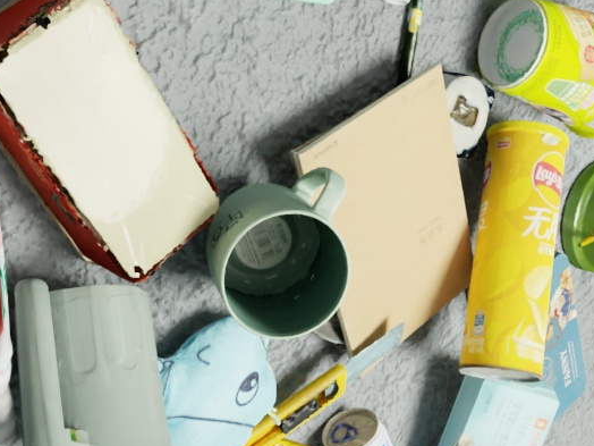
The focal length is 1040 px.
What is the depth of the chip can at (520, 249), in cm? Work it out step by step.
Edge pixels: (529, 120), (499, 378)
Real size across the line of sight ≈ 21.9 cm
Size in pixels = √((529 - 499)² + (378 - 120)²) = 260 px
Distance from the camera = focal length × real size / size in pixels = 1040 × 21.9 / 260 = 87.6 cm
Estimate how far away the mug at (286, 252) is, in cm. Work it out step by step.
Edge pixels: (278, 184), (278, 339)
Real size across the line of sight ≈ 10.2 cm
Size in pixels = 339 - 184 = 155 px
Distance from the camera = focal length × real size / size in pixels = 1040 × 10.2 / 155 = 68.4 cm
